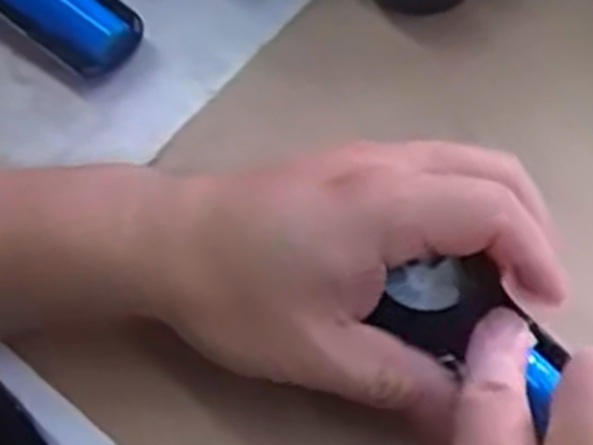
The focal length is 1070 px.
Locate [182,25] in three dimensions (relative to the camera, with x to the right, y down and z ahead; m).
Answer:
(-0.056, -0.097, 0.525)

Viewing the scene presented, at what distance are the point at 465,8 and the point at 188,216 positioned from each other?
0.635 feet

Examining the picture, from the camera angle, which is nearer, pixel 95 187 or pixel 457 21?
pixel 95 187

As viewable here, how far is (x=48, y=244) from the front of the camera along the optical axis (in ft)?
1.224

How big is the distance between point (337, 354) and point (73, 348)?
0.411 ft

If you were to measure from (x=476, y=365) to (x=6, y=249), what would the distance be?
16.7 centimetres

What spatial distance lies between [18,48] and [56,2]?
0.093 feet

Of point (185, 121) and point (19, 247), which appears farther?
point (185, 121)

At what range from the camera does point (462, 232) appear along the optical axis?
358mm

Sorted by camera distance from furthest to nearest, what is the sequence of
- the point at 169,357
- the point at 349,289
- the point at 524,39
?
1. the point at 524,39
2. the point at 169,357
3. the point at 349,289

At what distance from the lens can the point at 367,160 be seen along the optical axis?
0.363 meters

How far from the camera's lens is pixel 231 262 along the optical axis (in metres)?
0.357

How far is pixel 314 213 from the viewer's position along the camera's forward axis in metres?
0.355

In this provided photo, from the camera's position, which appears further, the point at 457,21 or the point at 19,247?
the point at 457,21

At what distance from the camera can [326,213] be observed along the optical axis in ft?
1.164

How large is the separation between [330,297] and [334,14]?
189mm

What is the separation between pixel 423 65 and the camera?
0.473 meters

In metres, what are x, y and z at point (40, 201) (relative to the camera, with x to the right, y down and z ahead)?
(-0.092, -0.007, 0.386)

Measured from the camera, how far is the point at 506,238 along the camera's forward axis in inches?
14.19

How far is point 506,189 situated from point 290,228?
75 mm

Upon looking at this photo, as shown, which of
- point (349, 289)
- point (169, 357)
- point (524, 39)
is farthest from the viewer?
point (524, 39)

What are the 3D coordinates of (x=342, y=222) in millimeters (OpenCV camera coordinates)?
(15, 0, 353)

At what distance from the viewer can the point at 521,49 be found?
0.471 m
